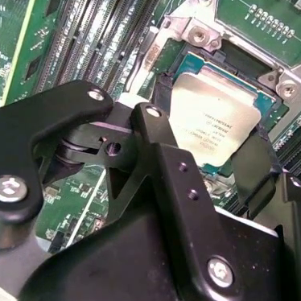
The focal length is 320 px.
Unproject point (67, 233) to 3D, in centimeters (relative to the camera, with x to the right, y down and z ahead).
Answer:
(-5.6, 5.6, 22.6)

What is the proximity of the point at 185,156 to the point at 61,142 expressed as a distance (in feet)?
0.13

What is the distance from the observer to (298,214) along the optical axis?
0.308 feet

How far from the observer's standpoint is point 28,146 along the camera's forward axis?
0.252 ft

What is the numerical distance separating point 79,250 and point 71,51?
0.10 m

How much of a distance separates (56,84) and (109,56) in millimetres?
30

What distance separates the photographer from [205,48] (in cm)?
13.3

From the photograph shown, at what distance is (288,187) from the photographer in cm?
10.8

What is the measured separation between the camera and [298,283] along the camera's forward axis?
0.07 metres

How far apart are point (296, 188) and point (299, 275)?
0.04m

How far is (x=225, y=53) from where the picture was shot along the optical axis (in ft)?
0.44

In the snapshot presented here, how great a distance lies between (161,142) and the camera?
9.3 centimetres

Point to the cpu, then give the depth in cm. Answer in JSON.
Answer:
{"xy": [214, 115], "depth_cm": 14.1}

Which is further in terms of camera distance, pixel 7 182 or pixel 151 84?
pixel 151 84

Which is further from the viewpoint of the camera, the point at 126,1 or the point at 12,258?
the point at 126,1

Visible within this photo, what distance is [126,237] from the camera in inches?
2.70

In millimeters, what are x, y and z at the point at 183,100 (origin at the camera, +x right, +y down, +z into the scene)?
(15, -22, 140)

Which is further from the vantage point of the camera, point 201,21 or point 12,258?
point 201,21
